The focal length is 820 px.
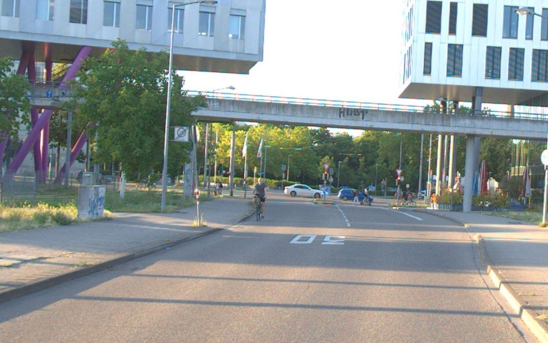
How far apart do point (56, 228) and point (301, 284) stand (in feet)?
36.3

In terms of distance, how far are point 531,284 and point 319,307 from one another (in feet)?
13.1

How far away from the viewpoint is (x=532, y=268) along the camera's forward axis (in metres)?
15.2

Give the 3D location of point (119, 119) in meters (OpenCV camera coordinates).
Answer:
(-7.68, -2.46, 41.79)

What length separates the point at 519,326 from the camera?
944 centimetres

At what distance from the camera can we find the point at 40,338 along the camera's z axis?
8.52 metres

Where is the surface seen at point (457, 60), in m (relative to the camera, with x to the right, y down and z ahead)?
(15.99, -9.24, 70.14)

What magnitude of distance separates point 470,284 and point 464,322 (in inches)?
170

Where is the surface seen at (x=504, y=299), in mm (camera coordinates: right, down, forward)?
(3373, 1788, 11681)

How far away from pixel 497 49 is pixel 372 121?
17.7 metres

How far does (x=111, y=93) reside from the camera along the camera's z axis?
4306cm

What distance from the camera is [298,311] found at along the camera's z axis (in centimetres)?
1038

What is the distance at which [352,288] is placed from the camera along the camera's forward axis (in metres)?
12.8

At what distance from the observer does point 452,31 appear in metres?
70.1

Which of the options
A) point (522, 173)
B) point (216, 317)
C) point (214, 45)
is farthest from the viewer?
point (214, 45)

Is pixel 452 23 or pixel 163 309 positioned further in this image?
pixel 452 23

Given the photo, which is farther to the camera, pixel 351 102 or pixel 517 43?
pixel 517 43

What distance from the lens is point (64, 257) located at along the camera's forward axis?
1577 cm

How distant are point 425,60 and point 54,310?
69.0 m

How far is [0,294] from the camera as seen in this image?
35.9 feet

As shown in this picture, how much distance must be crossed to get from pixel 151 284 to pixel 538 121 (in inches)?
1976

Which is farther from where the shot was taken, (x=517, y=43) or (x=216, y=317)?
(x=517, y=43)

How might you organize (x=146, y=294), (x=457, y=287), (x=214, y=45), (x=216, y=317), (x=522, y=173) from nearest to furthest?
(x=216, y=317) → (x=146, y=294) → (x=457, y=287) → (x=522, y=173) → (x=214, y=45)
